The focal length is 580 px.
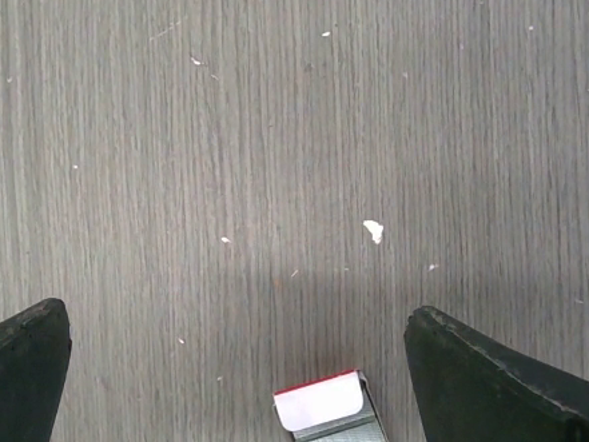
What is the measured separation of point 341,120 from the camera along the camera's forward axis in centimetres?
24.2

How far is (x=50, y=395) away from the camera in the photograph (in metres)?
0.130

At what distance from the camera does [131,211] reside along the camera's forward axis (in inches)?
10.01

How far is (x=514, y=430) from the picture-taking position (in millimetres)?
93

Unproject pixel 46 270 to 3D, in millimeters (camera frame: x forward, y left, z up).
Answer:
(260, 116, -23)

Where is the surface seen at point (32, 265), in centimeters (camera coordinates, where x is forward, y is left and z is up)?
(26.1, 12.3, -2.1)

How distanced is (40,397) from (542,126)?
0.201m

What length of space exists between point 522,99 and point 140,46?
16.0cm

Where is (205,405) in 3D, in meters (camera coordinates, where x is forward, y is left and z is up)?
(0.250, 0.040, -0.082)

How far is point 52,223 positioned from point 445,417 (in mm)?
203

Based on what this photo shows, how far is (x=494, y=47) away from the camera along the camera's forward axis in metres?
0.234

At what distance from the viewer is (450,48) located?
0.774ft

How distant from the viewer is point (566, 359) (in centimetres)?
23.0

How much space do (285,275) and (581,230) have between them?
0.116m

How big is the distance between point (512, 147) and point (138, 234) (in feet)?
0.522

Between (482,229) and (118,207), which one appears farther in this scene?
(118,207)

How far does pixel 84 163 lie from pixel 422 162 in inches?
5.81

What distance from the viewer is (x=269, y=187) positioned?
0.807 feet

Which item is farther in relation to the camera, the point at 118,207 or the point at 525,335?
the point at 118,207

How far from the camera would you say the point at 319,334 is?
24.3 centimetres
